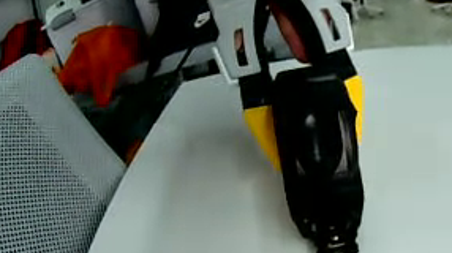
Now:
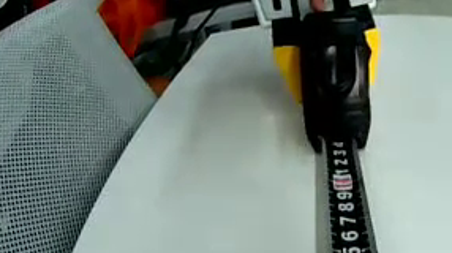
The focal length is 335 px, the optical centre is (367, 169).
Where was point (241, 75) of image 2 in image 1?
[215, 132]
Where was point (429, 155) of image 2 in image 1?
[429, 221]
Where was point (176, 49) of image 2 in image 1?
[152, 92]
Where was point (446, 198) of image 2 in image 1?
out of view
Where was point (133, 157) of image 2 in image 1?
[107, 238]
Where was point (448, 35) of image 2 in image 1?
[431, 66]
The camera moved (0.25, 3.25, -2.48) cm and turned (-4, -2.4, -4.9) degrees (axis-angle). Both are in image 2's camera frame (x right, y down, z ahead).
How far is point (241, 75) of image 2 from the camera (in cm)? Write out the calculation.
Same point in image 1: (215, 132)
Lens distortion: too large to triangulate
Depth by eye ≈ 35.2 cm
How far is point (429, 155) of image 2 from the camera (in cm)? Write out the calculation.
Same point in image 1: (429, 221)
Lens distortion: small
With the camera's turn undone = (429, 221) rotated by (4, 2.4, 4.9) degrees = (439, 203)
Shift in y = 203 − 155 = 48 px
Pixels from centre = 203 − 169 = 34 px
Depth = (focal length × move down − pixels from centre × move ahead) ÷ shift = (335 × 3.25 − 34 × (-2.48)) ÷ 48 = (1088.75 − (-84.32)) ÷ 48 = 1173.07 ÷ 48 = 24.4 cm
